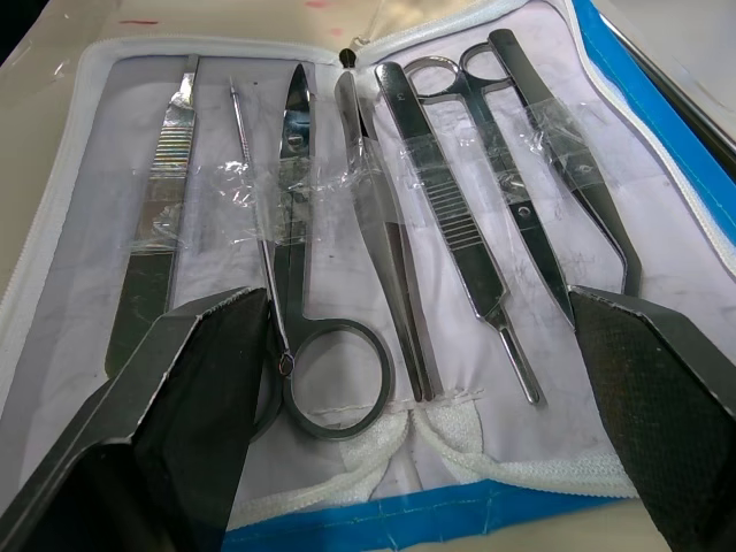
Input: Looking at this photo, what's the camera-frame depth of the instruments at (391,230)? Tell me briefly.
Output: I'd say 4.5 inches.
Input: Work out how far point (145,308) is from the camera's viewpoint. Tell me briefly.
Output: The camera is 3.9 inches from point (145,308).
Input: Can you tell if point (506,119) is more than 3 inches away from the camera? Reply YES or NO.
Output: YES
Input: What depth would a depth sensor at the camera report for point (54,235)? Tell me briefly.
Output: Its depth is about 4.4 inches.
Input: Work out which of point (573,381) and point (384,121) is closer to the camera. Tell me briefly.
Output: Point (573,381) is closer to the camera.
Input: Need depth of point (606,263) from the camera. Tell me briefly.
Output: 4.2 inches, roughly.
